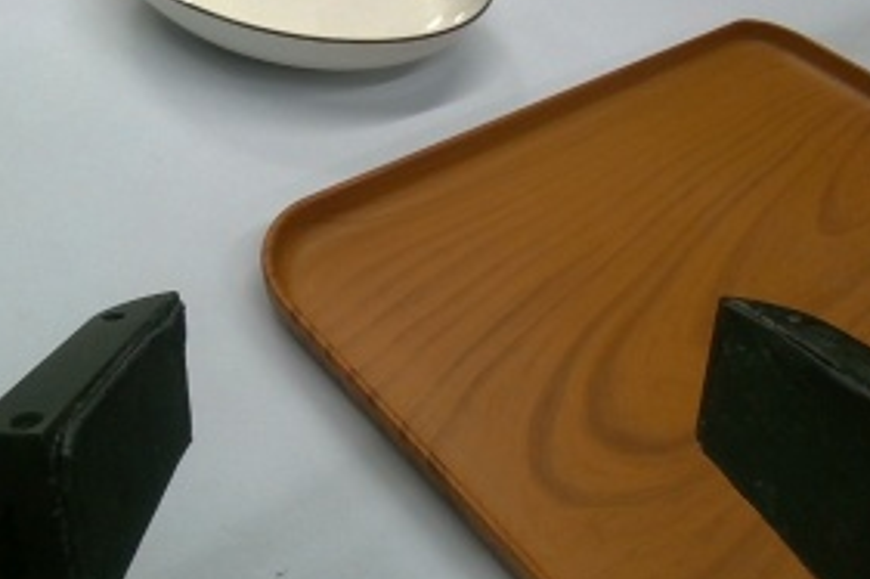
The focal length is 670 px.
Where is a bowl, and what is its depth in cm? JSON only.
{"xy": [308, 7], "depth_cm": 32.5}
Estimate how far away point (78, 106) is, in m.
0.26
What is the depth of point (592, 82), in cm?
31.2
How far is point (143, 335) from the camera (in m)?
0.09
